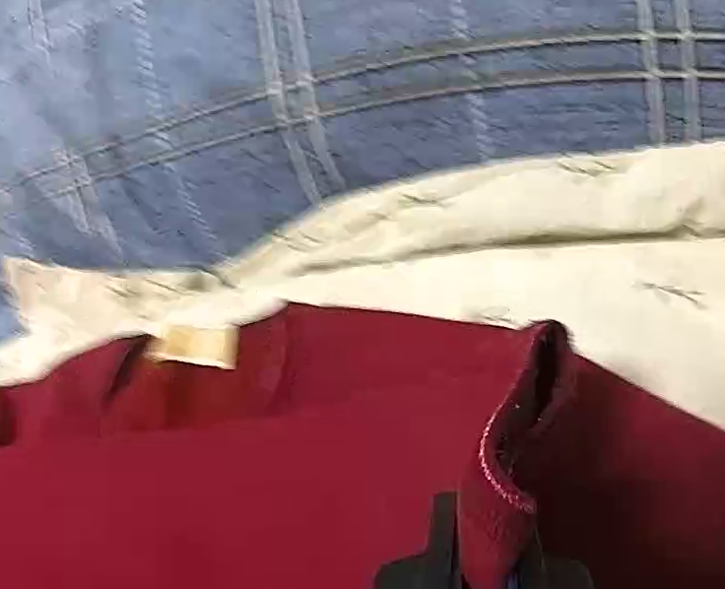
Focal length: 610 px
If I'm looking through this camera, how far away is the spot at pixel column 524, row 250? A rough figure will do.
Maybe 0.22 m.
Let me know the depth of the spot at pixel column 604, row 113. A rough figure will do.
Estimated at 0.21 m.
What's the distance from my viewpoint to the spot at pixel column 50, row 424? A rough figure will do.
0.25 m.
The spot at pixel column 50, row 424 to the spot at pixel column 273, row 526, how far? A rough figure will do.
Just about 0.15 m.
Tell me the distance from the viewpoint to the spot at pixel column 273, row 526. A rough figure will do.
The camera is 0.16 m from the spot at pixel column 273, row 526.
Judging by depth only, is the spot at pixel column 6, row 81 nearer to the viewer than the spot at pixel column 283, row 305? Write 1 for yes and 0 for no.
0
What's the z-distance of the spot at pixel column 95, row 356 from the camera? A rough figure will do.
The depth is 0.28 m.
